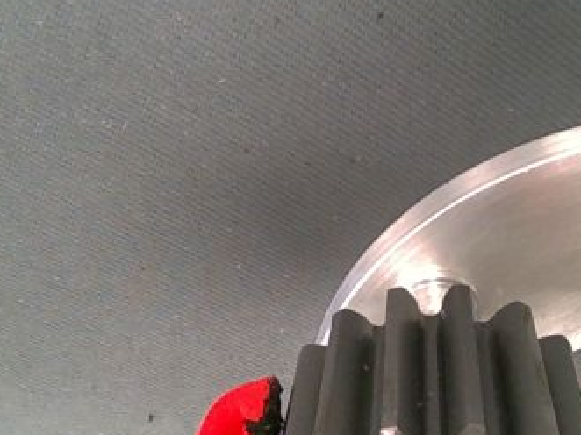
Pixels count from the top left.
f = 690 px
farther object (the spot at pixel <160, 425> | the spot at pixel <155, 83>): The spot at pixel <160, 425>.
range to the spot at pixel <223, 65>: 11.2cm.
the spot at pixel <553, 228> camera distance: 11.4cm.
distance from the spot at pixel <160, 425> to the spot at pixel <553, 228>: 9.8cm.
